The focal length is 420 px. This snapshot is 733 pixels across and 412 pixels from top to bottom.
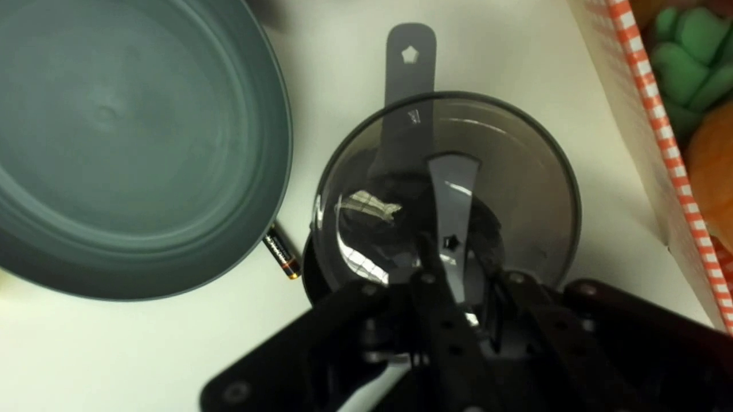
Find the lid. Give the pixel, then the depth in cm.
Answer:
(526, 189), 17.5 cm

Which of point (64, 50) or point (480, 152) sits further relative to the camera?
point (64, 50)

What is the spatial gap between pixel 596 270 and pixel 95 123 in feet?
1.24

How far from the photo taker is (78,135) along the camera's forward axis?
28.0 cm

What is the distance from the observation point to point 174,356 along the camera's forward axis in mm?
366

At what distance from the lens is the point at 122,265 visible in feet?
1.01

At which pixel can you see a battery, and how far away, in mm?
(283, 252), 310 mm

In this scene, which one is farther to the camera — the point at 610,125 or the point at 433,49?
the point at 610,125

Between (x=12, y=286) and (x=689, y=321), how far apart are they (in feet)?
1.41

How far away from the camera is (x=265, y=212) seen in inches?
10.86

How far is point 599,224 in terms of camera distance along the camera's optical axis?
31.2 cm

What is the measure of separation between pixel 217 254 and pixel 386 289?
0.684ft

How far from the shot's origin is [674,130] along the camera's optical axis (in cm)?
20.6

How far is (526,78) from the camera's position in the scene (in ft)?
0.88

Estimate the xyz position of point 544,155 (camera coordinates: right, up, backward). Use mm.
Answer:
(72, 21, -173)

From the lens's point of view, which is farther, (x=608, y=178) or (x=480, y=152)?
(x=608, y=178)

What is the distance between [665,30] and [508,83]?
0.10m

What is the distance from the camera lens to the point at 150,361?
1.209ft

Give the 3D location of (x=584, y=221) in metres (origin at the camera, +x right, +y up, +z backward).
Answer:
(0.160, -0.010, -0.311)
